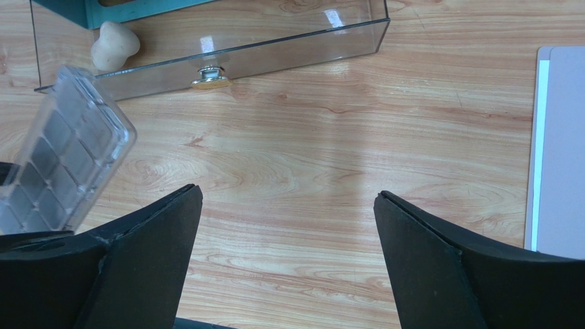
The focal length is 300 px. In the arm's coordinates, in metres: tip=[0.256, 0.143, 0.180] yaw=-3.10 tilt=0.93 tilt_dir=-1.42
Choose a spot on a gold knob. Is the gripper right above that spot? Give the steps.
Gold knob: pixel (212, 80)
Where the gripper would land: (312, 185)
Offset right in the picture ≈ -0.096 m
Offset up in the picture ≈ 0.105 m
Picture right, in the arm's axes = (cos(yaw), sin(yaw)) = (cos(-3.10), sin(-3.10)) = (-0.999, -0.042)
Picture up, in the arm's axes = (-sin(yaw), cos(yaw)) = (0.042, -0.999)
Move = offset right × picture right + offset up × picture up = -0.096 × (-0.999, -0.042) + 0.105 × (0.042, -0.999) = (0.100, -0.101) m
Goal = tip + move = (0.256, 0.143) + (0.100, -0.101) = (0.356, 0.042) m
Distance to move = √(0.100² + (-0.101)²) = 0.142 m
Lined up (within 0.02 m)? 0.142 ≥ 0.02, so no
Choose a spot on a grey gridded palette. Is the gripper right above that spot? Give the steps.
Grey gridded palette: pixel (82, 131)
Where the gripper would land: (312, 185)
Offset right in the picture ≈ -0.104 m
Offset up in the picture ≈ 0.034 m
Picture right, in the arm's axes = (cos(yaw), sin(yaw)) = (cos(-3.10), sin(-3.10)) = (-0.999, -0.042)
Picture up, in the arm's axes = (-sin(yaw), cos(yaw)) = (0.042, -0.999)
Move = offset right × picture right + offset up × picture up = -0.104 × (-0.999, -0.042) + 0.034 × (0.042, -0.999) = (0.105, -0.030) m
Goal = tip + move = (0.256, 0.143) + (0.105, -0.030) = (0.361, 0.113) m
Distance to move = √(0.105² + (-0.030)²) = 0.109 m
Lined up (within 0.02 m)? 0.109 ≥ 0.02, so no
